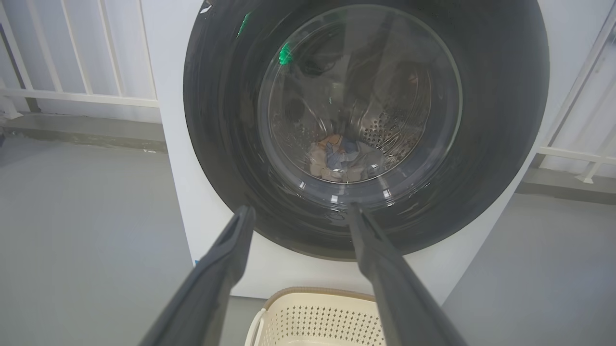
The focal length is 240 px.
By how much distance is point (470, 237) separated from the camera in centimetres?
44.1

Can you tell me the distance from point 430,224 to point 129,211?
32.28 inches

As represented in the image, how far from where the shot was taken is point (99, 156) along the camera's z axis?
86.9 cm

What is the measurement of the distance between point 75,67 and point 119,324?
912 mm

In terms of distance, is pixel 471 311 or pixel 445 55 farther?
pixel 471 311

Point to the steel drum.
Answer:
(399,129)

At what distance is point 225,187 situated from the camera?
36.3cm

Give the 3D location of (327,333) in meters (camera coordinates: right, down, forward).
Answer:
(0.039, 0.354, 0.493)

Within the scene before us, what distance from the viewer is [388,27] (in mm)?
293

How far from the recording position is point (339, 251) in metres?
0.408

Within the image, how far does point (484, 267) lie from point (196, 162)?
860 millimetres

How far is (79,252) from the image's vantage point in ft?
2.012

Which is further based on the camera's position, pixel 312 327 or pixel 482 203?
pixel 312 327

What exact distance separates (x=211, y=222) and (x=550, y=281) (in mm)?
976

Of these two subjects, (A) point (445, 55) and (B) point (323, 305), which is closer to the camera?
(A) point (445, 55)

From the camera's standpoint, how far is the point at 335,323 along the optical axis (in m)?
0.484

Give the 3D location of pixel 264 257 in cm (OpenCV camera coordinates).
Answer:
(-8.8, 18.5, 48.2)

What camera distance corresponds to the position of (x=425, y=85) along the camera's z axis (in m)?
0.333

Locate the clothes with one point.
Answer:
[340,161]
